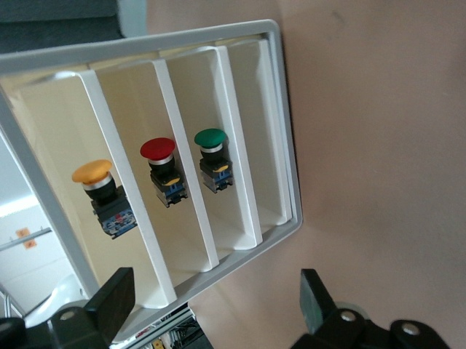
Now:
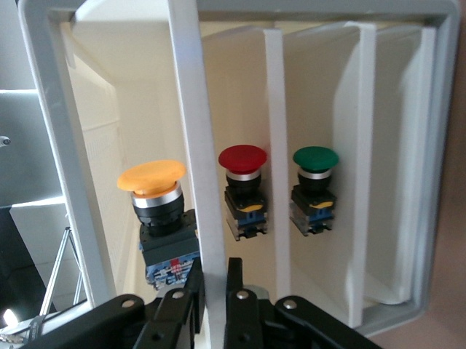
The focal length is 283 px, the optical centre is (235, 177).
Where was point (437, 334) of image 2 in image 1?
[310, 234]
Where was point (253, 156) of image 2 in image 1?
[165, 145]
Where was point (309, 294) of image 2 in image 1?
[228, 233]
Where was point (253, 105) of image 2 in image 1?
[156, 109]
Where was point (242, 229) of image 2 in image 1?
[169, 198]
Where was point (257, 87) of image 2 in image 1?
[157, 98]
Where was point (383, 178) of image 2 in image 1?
[260, 141]
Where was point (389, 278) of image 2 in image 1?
[278, 207]
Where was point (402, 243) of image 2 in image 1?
[279, 183]
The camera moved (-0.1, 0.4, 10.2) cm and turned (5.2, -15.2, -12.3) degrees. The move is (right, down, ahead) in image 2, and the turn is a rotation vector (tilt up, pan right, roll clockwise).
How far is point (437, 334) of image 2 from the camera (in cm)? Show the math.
Same point in image 1: (310, 234)
Lens distortion: small
Without the rotation = (310, 234) rotated by (-5.2, 15.2, 12.3) degrees = (382, 295)
Shift in x = 382 - 437 = -55 px
Pixels from centre = 382 - 235 = 147 px
Depth = (focal length × move right - pixels from centre × move ahead) / shift = (283 × (-0.1) - 147 × 10.2) / (-55) = (-28.3 - 1499.4) / (-55) = -1527.7 / (-55) = 27.8 cm
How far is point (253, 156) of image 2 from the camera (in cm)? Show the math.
Same point in image 1: (165, 145)
Lens distortion: small
Without the rotation = (165, 145) rotated by (-5.2, 15.2, 12.3) degrees = (247, 166)
Shift in y = 166 - 156 = 10 px
Pixels from centre = 166 - 177 = -11 px
Depth = (focal length × move down - pixels from centre × move ahead) / shift = (283 × 0.4 - (-11) × 10.2) / 10 = (113.2 - (-112.2)) / 10 = 225.4 / 10 = 22.5 cm
